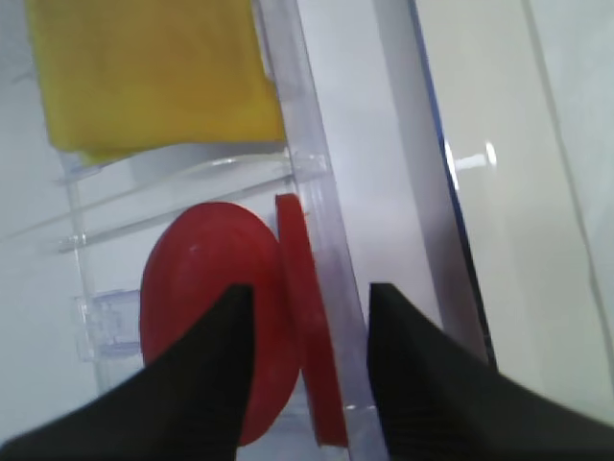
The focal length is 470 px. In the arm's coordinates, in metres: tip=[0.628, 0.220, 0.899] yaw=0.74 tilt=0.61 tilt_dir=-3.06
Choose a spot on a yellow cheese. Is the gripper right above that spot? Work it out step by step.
Yellow cheese: pixel (153, 71)
Spot straight below the gripper: (403, 274)
Gap right in the image ≈ -0.071 m
Gap up in the image ≈ 0.076 m
Image right, in the arm's axes = (cos(yaw), sin(yaw)) = (cos(0.74), sin(0.74)) = (0.738, 0.674)
Image up, in the arm's axes = (-sin(yaw), cos(yaw)) = (-0.674, 0.738)
Move = gap right × image right + gap up × image up = -0.071 × (0.738, 0.674) + 0.076 × (-0.674, 0.738) = (-0.104, 0.008) m
New position = tip + move = (0.628, 0.220) + (-0.104, 0.008) = (0.524, 0.228) m
Distance to move = √((-0.104)² + 0.008²) = 0.104 m
Lined up (within 0.02 m)? 0.104 ≥ 0.02, so no
